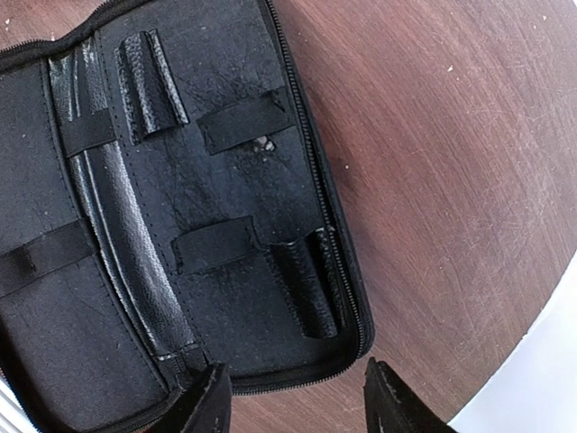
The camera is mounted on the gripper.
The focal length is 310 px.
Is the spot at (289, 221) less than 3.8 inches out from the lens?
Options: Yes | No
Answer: No
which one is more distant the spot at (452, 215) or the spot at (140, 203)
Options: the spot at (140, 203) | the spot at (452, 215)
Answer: the spot at (452, 215)
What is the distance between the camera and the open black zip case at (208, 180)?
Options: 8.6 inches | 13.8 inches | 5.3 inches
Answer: 5.3 inches
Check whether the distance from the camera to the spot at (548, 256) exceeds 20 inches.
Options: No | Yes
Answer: No
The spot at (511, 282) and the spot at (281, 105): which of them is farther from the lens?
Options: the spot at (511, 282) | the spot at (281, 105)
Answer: the spot at (511, 282)
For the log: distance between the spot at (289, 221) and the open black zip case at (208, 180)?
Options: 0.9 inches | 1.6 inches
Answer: 1.6 inches
